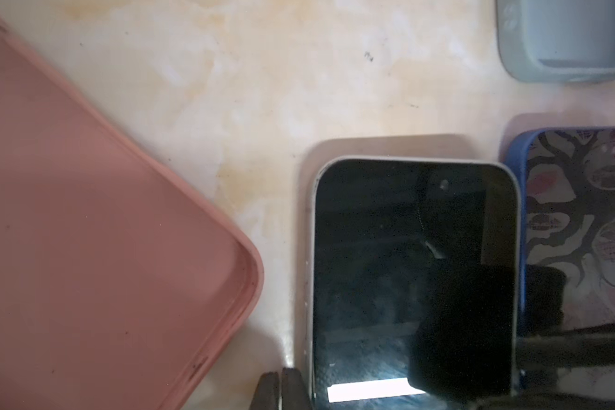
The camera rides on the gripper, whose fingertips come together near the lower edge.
the phone at (414, 223) lateral side relative to the gripper	Right
fingers to the phone at (414, 223) forward along the gripper's pointing direction	3.1 cm
tool-frame up/down offset to the phone at (414, 223)	Up 3.7 cm
